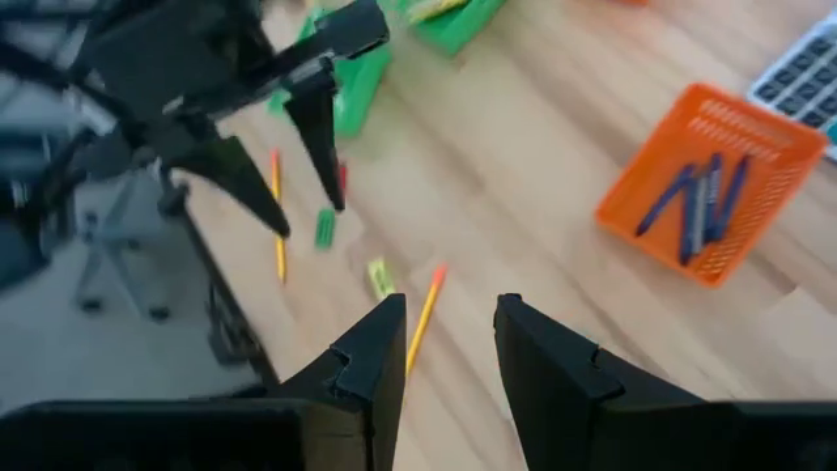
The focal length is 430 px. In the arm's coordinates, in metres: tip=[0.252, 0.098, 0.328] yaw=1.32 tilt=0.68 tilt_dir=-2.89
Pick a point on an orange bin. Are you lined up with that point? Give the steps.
Orange bin: at (713, 123)
Going straight down, the gripper lands at: (549, 328)
Error right in the image ≈ 0.159 m
Error up in the image ≈ 0.186 m
Image right, in the arm's axes = (cos(yaw), sin(yaw)) = (cos(1.32), sin(1.32)) = (0.248, 0.969)
Image up, in the arm's axes = (-sin(yaw), cos(yaw)) = (-0.969, 0.248)
Move = error right * image right + error up * image up = 0.159 * (0.248, 0.969) + 0.186 * (-0.969, 0.248) = (-0.141, 0.200) m
New position = tip + move = (0.252, 0.098) + (-0.141, 0.200) = (0.111, 0.298) m
Length of the move = sqrt((-0.141)^2 + 0.200^2) = 0.245 m
Lined up (within 0.02 m)? 0.245 >= 0.02, so no
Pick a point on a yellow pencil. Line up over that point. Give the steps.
Yellow pencil: at (440, 272)
Going straight down, the gripper lands at: (549, 328)
Error right in the image ≈ -0.112 m
Error up in the image ≈ 0.060 m
Image right, in the arm's axes = (cos(yaw), sin(yaw)) = (cos(1.32), sin(1.32)) = (0.248, 0.969)
Image up, in the arm's axes = (-sin(yaw), cos(yaw)) = (-0.969, 0.248)
Move = error right * image right + error up * image up = -0.112 * (0.248, 0.969) + 0.060 * (-0.969, 0.248) = (-0.086, -0.094) m
New position = tip + move = (0.252, 0.098) + (-0.086, -0.094) = (0.166, 0.004) m
Length of the move = sqrt((-0.086)^2 + (-0.094)^2) = 0.127 m
Lined up to begin with (within 0.02 m)? 0.127 >= 0.02, so no
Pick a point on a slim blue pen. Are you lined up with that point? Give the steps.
Slim blue pen: at (684, 175)
Going straight down, the gripper lands at: (549, 328)
Error right in the image ≈ 0.134 m
Error up in the image ≈ 0.143 m
Image right, in the arm's axes = (cos(yaw), sin(yaw)) = (cos(1.32), sin(1.32)) = (0.248, 0.969)
Image up, in the arm's axes = (-sin(yaw), cos(yaw)) = (-0.969, 0.248)
Move = error right * image right + error up * image up = 0.134 * (0.248, 0.969) + 0.143 * (-0.969, 0.248) = (-0.105, 0.165) m
New position = tip + move = (0.252, 0.098) + (-0.105, 0.165) = (0.147, 0.263) m
Length of the move = sqrt((-0.105)^2 + 0.165^2) = 0.196 m
Lined up (within 0.02 m)? 0.196 >= 0.02, so no
